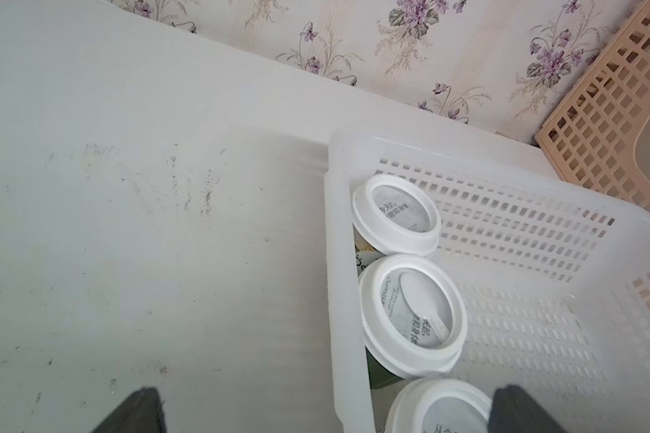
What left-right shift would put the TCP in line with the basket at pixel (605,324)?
Roughly 10.5 inches right.
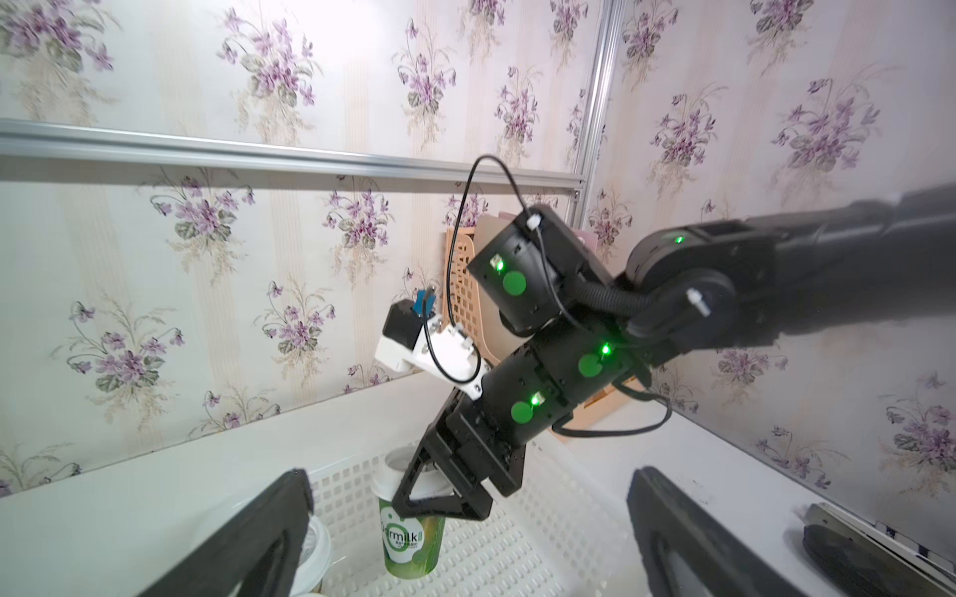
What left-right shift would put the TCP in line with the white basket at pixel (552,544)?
Roughly 3.7 inches right.
